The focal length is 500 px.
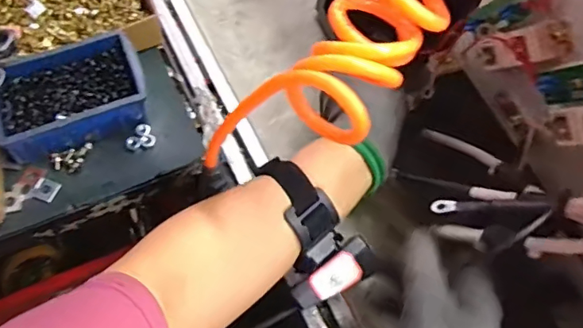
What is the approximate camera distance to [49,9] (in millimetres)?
502

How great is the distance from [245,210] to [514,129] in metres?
0.247

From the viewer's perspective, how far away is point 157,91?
513 millimetres

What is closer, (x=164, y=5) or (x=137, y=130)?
(x=137, y=130)

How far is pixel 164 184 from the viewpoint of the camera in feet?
1.574

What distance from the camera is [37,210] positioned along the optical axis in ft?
1.418

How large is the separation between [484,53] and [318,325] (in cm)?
26.7

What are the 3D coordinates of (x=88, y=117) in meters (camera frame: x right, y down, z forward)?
(-0.185, -0.041, 0.435)

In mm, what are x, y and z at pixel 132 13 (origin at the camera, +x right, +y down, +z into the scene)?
(-176, -166, 523)

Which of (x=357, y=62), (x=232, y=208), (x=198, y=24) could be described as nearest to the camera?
(x=357, y=62)

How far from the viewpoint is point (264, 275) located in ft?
1.179

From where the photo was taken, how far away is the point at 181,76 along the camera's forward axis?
1.714 ft

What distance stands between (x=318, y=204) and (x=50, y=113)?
26.7cm

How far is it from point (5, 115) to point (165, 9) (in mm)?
236

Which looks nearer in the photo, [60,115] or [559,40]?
[559,40]

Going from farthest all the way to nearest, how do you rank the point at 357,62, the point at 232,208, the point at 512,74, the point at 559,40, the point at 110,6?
the point at 110,6 > the point at 512,74 > the point at 559,40 > the point at 232,208 > the point at 357,62

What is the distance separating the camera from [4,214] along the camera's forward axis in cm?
41.9

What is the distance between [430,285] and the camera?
34.7cm

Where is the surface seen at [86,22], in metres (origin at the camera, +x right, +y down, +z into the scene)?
(-0.224, -0.154, 0.513)

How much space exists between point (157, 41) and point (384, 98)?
26.1 centimetres

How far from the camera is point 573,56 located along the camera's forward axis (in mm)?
392

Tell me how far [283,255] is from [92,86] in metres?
0.259
